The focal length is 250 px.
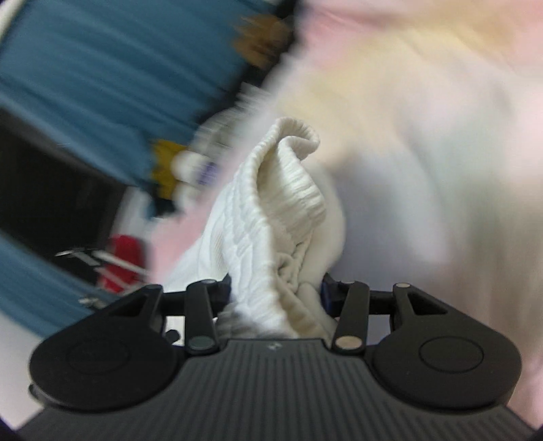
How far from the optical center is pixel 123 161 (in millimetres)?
1249

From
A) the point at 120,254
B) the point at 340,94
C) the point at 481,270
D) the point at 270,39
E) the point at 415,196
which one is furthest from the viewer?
the point at 120,254

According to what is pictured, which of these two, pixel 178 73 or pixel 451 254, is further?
pixel 178 73

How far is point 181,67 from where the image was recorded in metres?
1.229

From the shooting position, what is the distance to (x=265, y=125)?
0.453 meters

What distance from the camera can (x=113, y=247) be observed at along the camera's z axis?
1.433m

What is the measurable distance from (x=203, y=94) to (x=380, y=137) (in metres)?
1.403

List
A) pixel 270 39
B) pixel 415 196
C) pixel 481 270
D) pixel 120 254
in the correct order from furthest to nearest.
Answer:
pixel 120 254 > pixel 270 39 > pixel 415 196 > pixel 481 270

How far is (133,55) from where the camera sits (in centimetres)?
109.2

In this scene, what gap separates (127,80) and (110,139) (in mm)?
365

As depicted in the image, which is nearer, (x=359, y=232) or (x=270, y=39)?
(x=359, y=232)

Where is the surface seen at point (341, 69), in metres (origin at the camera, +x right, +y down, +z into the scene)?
(0.092, -0.210, 0.315)

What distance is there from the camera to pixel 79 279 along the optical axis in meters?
1.572

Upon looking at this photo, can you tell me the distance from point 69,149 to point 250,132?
1304 millimetres

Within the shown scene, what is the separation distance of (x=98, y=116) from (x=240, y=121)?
912 millimetres

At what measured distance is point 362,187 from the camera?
220 mm

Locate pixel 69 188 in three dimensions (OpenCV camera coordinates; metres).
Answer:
(-1.550, -0.195, 1.398)

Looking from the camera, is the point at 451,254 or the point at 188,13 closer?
the point at 451,254

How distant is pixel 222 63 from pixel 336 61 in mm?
1262

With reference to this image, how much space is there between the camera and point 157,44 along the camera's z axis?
1119mm

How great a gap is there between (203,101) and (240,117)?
525mm

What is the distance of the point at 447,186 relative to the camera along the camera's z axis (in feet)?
0.470

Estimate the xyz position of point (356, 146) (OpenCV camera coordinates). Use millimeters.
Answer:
(81, -70, 245)
